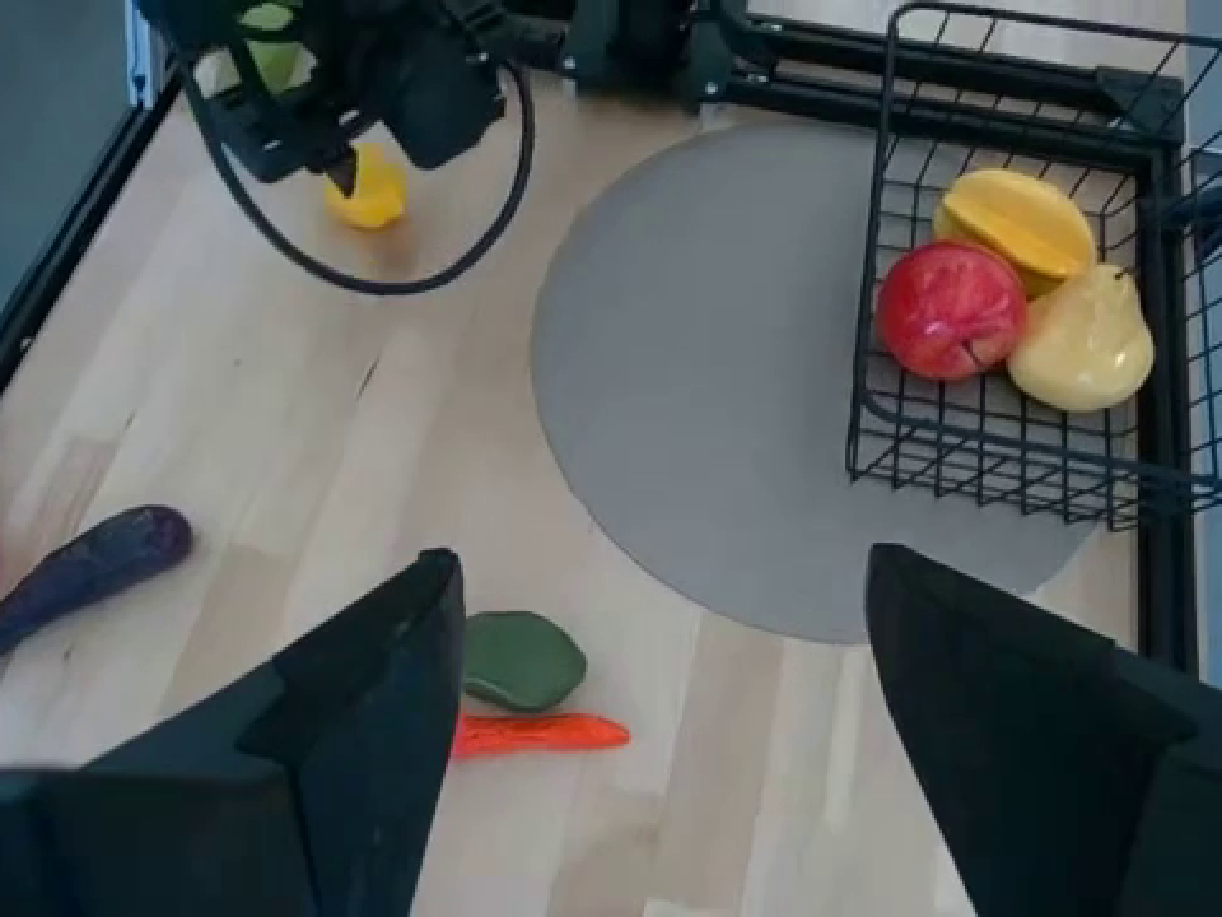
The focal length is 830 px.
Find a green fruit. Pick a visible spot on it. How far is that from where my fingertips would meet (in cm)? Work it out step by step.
Where the fingertips would meet: pixel (666, 600), depth ≈ 10.9 cm
Green fruit: pixel (523, 653), depth ≈ 41.4 cm
Ahead = object depth - fingertip depth = 41.4 - 10.9 = 30.5 cm
Right of the fingertips ≈ -4.2 cm
Down from the fingertips ≈ 7.9 cm
Straight-line distance = sqrt(ahead^2 + right^2 + down^2) = sqrt(30.5^2 + (-4.2)^2 + 7.9^2) = 31.8 cm
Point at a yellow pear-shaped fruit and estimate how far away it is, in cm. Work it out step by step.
Position in the image: (1083, 357)
Edges: (1052, 290), (1109, 404)
Size in pixels = sqrt((1109 - 1052)^2 + (404 - 290)^2) = 127 px
True size ≈ 7.5 cm
Distance = focal length * true size / size in pixels = 830 * 7.5 / 127 = 49.0 cm
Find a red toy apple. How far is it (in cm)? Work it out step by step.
Position in the image: (953, 291)
Edges: (952, 243), (952, 380)
Size in pixels = 380 - 243 = 137 px
True size ≈ 8.1 cm
Distance = focal length * true size / size in pixels = 830 * 8.1 / 137 = 49.1 cm
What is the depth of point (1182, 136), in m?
0.571
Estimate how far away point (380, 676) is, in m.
0.074
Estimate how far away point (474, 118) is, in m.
0.428
